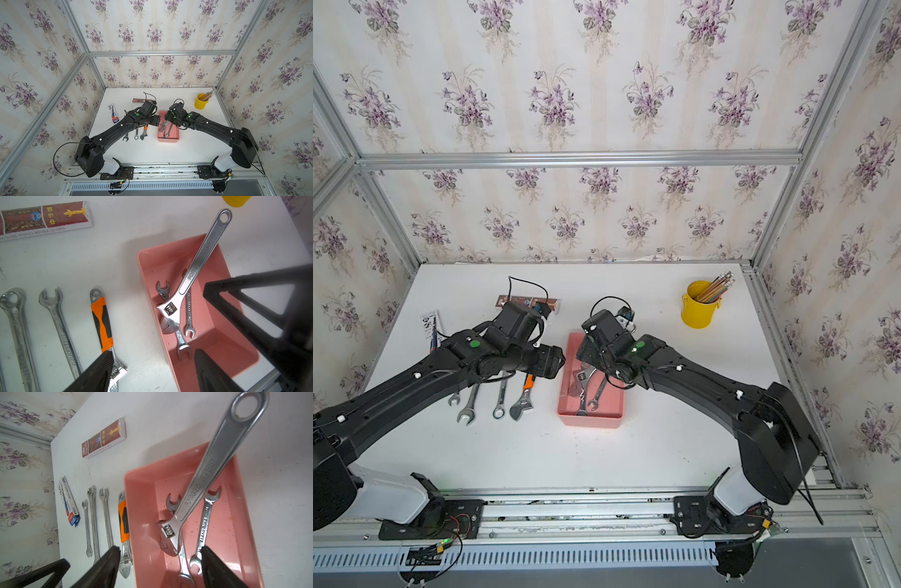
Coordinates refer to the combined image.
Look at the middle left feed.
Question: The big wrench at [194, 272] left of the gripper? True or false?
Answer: false

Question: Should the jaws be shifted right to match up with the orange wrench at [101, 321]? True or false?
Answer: false

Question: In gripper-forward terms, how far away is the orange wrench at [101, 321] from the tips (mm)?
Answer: about 107 mm

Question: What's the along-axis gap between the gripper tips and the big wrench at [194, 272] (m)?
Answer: about 0.132 m

